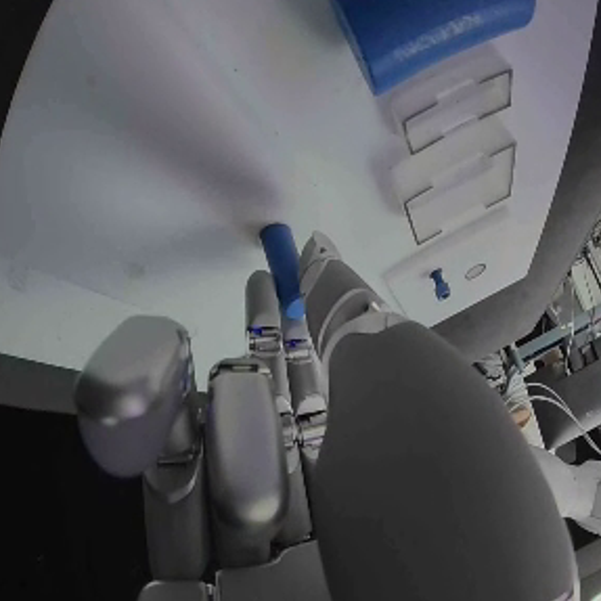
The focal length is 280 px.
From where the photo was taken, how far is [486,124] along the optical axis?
10.8 centimetres

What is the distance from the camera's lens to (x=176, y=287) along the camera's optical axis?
6.43 inches

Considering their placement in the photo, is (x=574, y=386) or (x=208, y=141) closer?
(x=208, y=141)

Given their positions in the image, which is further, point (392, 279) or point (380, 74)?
point (392, 279)

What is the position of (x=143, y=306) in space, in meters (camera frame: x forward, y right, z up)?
(0.164, -0.097, 0.000)

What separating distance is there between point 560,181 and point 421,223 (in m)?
0.14

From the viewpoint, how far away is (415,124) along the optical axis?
0.363 ft

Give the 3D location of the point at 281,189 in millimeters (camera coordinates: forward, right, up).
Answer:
(138, -10, 44)

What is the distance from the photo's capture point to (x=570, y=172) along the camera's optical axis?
0.502ft

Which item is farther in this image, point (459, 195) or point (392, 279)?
point (392, 279)

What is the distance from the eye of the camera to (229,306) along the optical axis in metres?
0.19

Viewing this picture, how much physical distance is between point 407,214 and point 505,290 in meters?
0.27

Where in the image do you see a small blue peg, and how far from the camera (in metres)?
[281,258], 0.136 metres

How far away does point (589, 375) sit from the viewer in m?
0.89

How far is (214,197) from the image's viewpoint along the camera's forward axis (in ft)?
0.43

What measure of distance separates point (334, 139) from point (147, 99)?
0.257 feet

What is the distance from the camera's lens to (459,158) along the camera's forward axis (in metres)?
0.12

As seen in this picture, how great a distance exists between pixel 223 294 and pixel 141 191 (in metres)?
0.08
